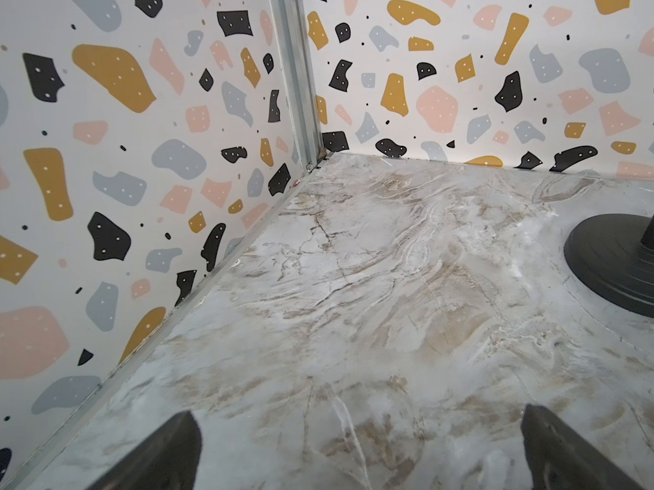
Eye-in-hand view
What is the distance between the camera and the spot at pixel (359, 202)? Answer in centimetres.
39.3 centimetres.

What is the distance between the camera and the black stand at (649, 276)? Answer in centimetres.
22.2 centimetres.

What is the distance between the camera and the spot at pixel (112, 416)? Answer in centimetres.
23.6 centimetres.

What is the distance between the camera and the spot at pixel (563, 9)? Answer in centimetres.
32.5 centimetres.

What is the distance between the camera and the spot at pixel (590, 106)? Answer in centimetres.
35.9 centimetres.

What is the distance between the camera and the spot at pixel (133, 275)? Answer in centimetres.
32.8 centimetres.

